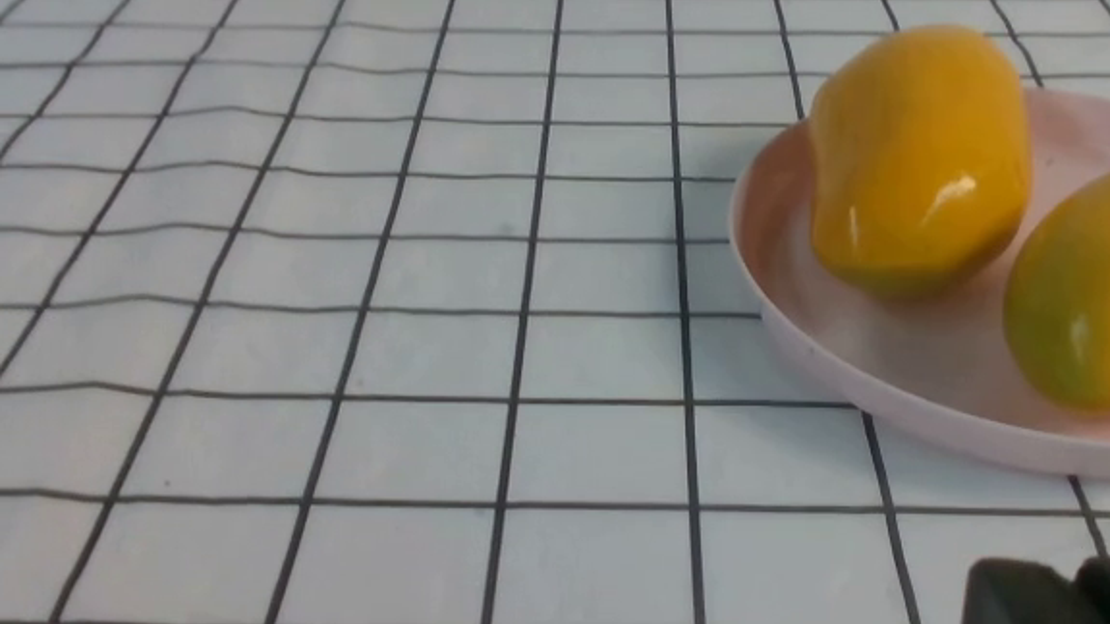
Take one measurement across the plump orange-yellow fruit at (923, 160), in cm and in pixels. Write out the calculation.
Actual size: about 5.8 cm
Edge pixels: (814, 164), (1030, 157)
Apparent size = sqrt((1030 - 814)^2 + (164 - 157)^2) = 216 px
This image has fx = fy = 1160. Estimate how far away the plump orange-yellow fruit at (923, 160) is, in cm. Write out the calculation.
Distance from the camera = focal length * actual size / apparent size = 1160 * 5.8 / 216 = 31.1 cm
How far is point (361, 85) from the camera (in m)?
0.45
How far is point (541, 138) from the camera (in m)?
0.42
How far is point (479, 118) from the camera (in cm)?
43.3
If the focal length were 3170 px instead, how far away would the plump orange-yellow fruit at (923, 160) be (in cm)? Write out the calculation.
Distance from the camera = focal length * actual size / apparent size = 3170 * 5.8 / 216 = 85.1 cm
